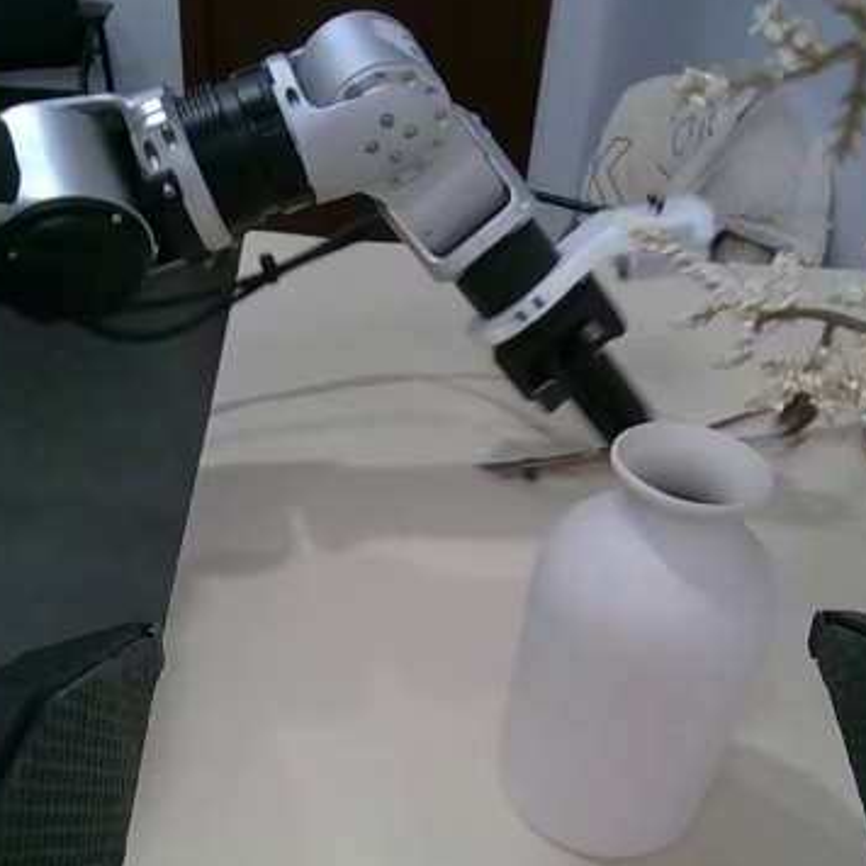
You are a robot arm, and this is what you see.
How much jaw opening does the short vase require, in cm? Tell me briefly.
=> The physical width of the short vase comes out to 7.4 centimetres.
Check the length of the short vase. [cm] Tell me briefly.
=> The length of the short vase is about 14.5 centimetres.
